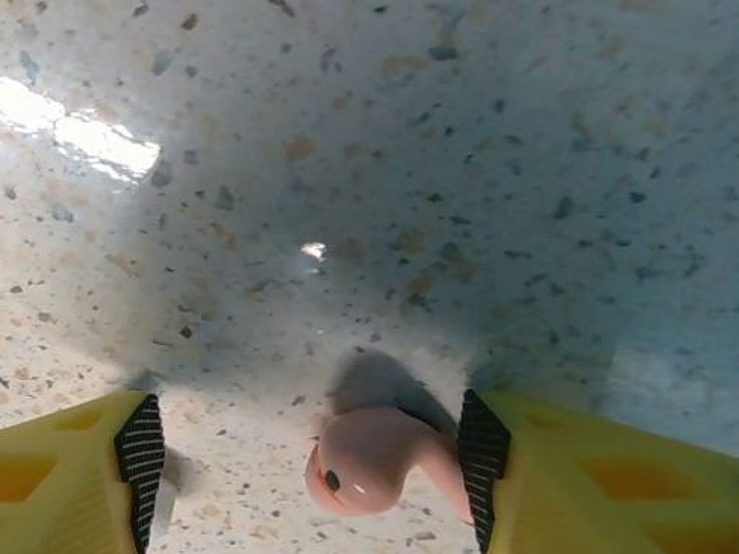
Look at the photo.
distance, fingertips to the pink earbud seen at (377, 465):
1.2 centimetres
